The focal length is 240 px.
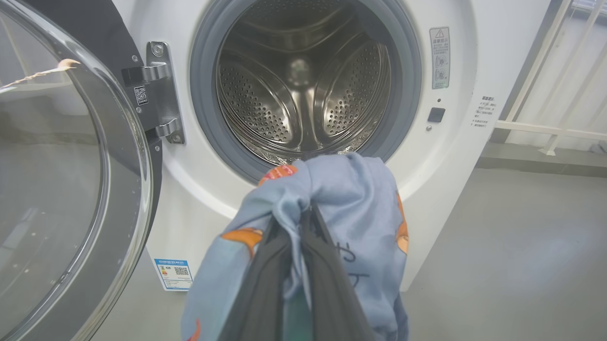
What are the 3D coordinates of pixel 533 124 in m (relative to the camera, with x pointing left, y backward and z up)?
(-1.330, -1.314, 0.266)

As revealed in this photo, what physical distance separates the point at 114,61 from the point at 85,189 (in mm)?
126

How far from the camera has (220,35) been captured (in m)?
0.288

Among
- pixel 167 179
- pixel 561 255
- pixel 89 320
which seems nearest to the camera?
pixel 89 320

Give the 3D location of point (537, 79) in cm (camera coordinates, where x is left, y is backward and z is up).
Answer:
(-122.3, -117.0, 47.7)

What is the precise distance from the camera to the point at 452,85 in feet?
1.115

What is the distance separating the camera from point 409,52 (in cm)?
31.2

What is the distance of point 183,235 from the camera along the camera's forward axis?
1.433 ft

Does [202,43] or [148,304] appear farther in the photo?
[148,304]

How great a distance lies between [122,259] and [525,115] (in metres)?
1.824

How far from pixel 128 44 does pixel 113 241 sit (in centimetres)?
19.7

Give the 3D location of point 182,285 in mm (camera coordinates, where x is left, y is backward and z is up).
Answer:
(262, -517, -252)

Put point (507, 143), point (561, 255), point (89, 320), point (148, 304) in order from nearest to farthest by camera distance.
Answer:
point (89, 320) → point (148, 304) → point (561, 255) → point (507, 143)

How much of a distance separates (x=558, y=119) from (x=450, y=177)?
59.02 inches

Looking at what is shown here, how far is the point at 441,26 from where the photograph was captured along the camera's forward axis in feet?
0.973

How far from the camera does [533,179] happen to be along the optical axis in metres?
1.207

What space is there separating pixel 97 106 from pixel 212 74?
0.167 meters

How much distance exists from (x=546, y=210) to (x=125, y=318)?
1500mm

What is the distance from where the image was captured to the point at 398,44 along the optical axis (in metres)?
0.307

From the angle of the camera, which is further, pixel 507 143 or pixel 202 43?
pixel 507 143

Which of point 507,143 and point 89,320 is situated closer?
point 89,320

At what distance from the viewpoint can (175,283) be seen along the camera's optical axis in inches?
20.13

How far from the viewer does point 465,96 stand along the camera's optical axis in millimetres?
341
